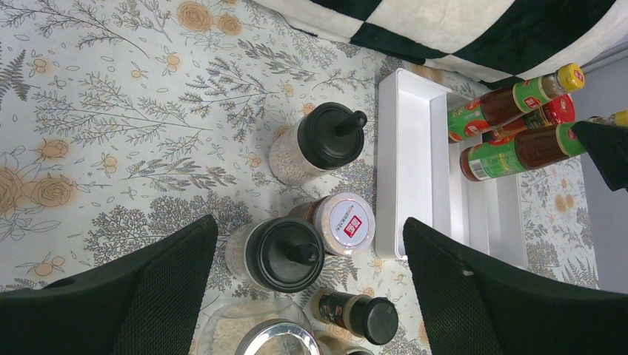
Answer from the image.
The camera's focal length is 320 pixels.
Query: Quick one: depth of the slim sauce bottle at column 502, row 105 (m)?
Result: 0.425 m
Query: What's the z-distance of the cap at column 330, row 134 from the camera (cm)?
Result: 29.2 cm
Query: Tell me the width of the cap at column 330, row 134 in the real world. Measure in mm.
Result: 64 mm
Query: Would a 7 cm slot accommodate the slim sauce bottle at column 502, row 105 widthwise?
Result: Yes
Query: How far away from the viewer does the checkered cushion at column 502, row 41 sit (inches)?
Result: 17.2 in
